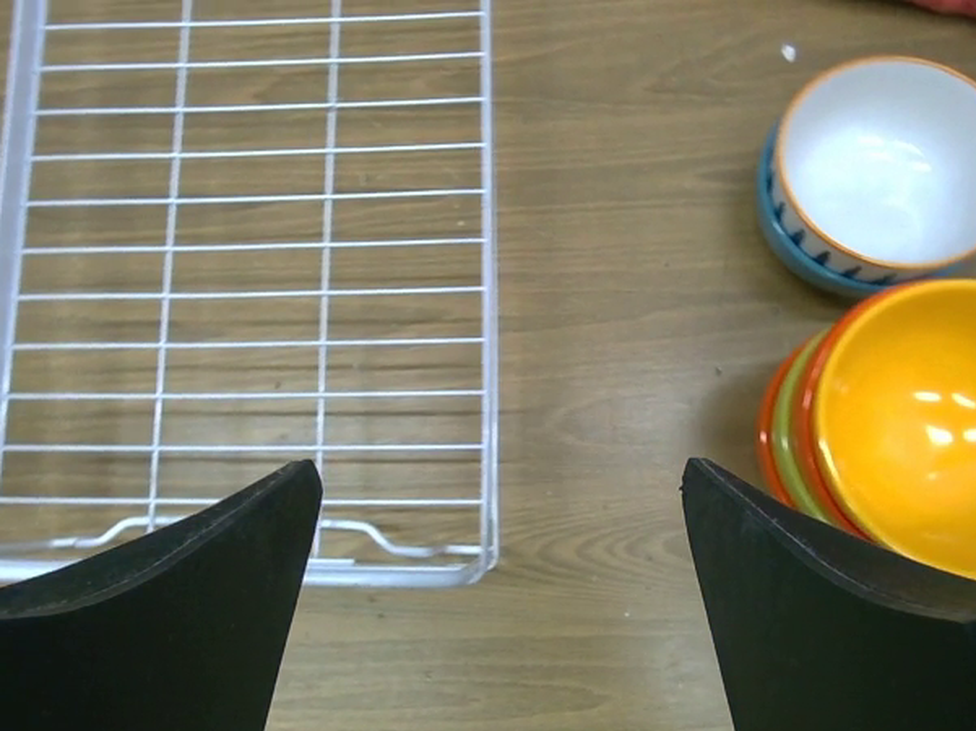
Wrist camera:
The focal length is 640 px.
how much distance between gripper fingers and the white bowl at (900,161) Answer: 29.8cm
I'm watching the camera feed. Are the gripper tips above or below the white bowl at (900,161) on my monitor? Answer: below
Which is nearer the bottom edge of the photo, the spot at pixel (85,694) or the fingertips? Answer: the spot at pixel (85,694)
